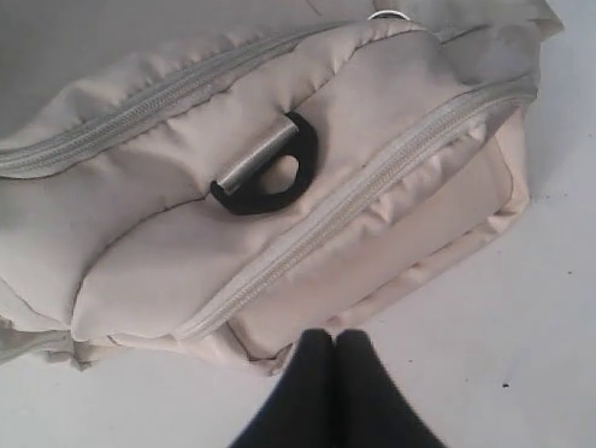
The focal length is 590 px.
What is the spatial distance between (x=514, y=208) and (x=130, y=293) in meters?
0.241

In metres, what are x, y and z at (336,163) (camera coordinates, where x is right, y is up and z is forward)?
(0.018, 0.029, 0.278)

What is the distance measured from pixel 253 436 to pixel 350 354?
0.093ft

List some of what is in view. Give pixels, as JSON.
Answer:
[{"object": "D-ring", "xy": [266, 170]}]

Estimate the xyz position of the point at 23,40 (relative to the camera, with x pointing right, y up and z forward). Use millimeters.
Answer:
(-150, 101, 334)

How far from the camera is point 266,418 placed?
0.275 ft

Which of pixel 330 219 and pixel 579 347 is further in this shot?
pixel 579 347

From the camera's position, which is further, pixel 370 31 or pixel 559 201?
pixel 559 201

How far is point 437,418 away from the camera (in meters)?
0.354

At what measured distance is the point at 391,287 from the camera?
350mm

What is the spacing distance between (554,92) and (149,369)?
34.4 cm

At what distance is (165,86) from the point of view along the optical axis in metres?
0.281

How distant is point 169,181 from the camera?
0.912 ft

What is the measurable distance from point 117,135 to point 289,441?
0.737 ft

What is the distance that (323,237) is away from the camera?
27.1 cm

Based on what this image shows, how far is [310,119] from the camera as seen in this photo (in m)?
0.288

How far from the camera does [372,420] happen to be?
83 mm
